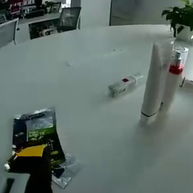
In terms of distance to the camera, which is greater: the tall white tube at 152,82 or the round white table at 86,56? The round white table.
Could you estimate how much farther the small white bottle at 124,83 is from the camera than the black sachet packet at 39,134 (inches)? Approximately 3.4 inches.
Is the potted plant at 188,18 at a shallower depth than pixel 106,12? Answer yes or no. Yes.
Is pixel 164,93 further away from the camera than pixel 154,87? Answer yes or no. Yes.
Can you measure the black sachet packet at 39,134 to the small white bottle at 124,83 (inches)? Approximately 9.9 inches.
